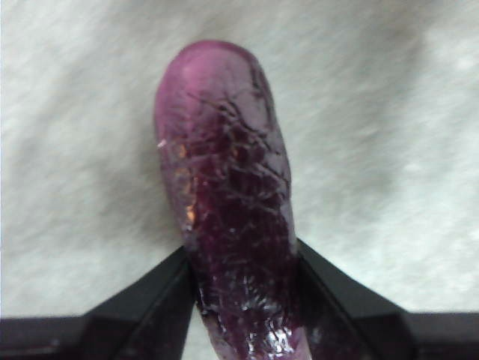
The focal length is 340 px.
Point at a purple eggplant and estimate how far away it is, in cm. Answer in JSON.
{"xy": [225, 166], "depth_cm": 9.6}
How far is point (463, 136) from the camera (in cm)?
16.8
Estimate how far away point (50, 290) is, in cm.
13.2
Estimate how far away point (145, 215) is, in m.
0.137
